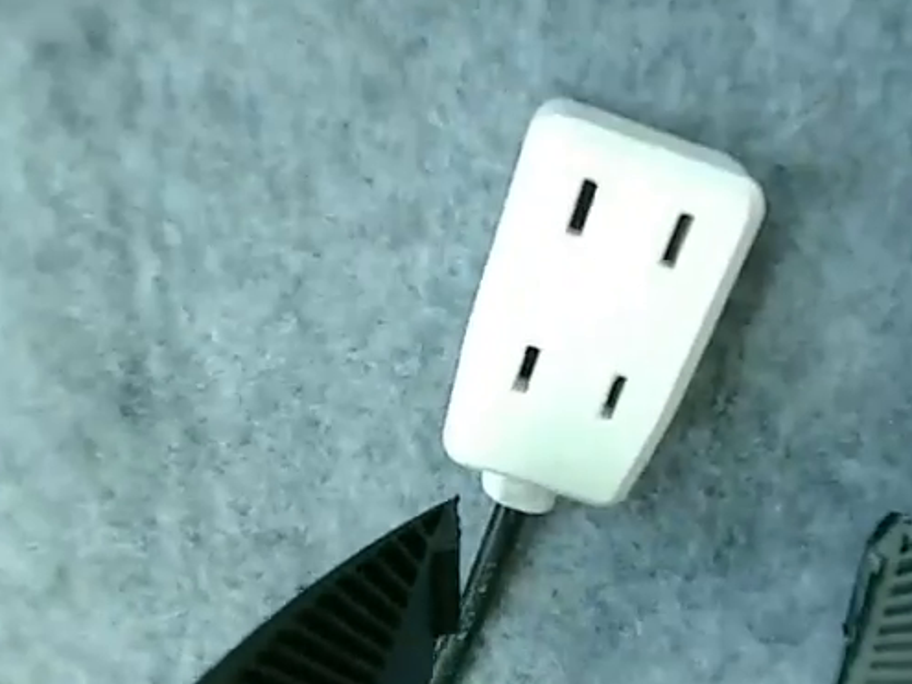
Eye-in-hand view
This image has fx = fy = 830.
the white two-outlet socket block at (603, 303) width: 3.1 cm
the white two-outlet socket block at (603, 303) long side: 6.0 cm
